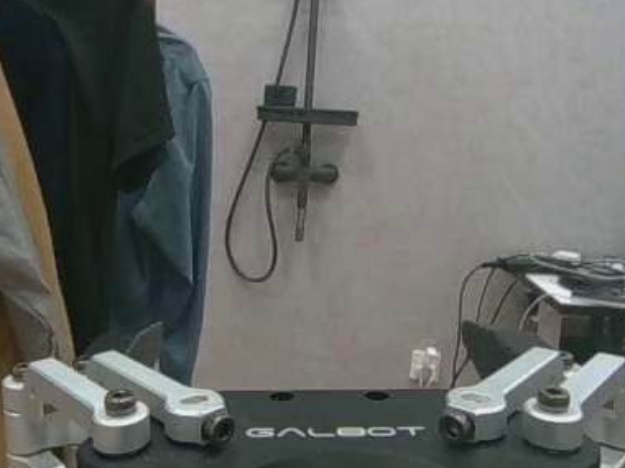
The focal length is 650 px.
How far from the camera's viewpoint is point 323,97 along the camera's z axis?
185.0 centimetres

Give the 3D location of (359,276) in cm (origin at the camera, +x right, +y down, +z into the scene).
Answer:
(13.7, 12.3, 193.5)

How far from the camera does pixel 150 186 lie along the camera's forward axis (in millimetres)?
906

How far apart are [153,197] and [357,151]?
3.451ft

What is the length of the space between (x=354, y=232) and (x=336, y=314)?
0.253m

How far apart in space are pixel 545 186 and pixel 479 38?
0.464 m

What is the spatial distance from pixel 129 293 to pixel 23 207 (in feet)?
1.132

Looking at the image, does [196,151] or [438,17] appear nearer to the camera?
[196,151]

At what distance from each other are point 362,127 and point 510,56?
1.512ft

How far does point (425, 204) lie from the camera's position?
1898 mm

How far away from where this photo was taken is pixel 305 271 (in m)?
1.934

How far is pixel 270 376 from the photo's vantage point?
1982 millimetres

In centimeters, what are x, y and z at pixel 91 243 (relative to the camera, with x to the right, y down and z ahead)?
(-25.4, 1.1, 73.5)

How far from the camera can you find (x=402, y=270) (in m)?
1.930

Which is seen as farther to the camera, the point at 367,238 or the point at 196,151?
the point at 367,238

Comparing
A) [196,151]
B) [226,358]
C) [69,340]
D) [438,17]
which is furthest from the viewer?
[226,358]

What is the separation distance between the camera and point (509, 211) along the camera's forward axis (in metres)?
1.898

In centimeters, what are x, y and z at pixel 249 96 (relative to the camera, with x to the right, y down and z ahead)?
(-18.4, -40.2, 185.0)

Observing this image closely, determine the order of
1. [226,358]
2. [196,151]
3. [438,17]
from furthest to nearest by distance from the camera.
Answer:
[226,358] > [438,17] > [196,151]

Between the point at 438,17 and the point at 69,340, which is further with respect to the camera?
the point at 438,17

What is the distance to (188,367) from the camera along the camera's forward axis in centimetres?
94.7

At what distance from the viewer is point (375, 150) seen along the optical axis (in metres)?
1.873

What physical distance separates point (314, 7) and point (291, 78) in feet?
0.682
